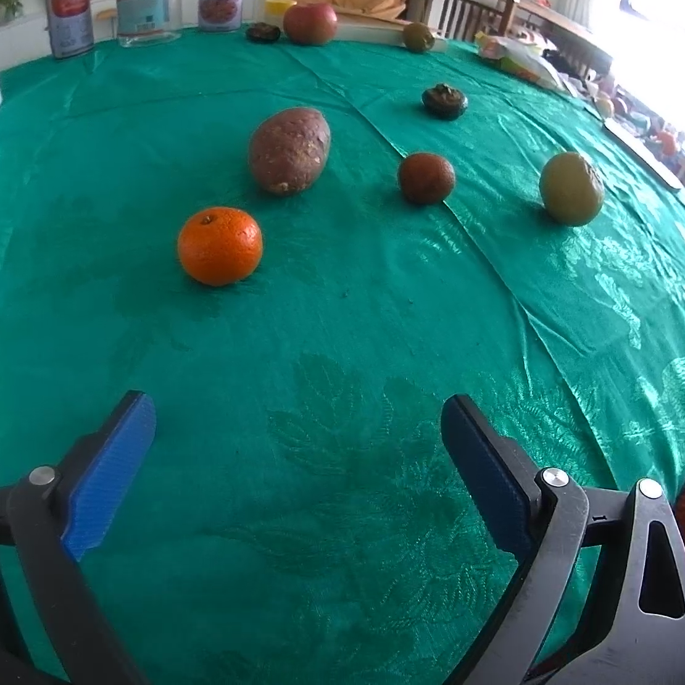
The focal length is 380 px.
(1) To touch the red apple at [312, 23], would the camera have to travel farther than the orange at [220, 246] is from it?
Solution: Yes
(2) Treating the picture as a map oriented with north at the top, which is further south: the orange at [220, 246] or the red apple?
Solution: The orange
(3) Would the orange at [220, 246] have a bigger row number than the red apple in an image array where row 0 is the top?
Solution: Yes
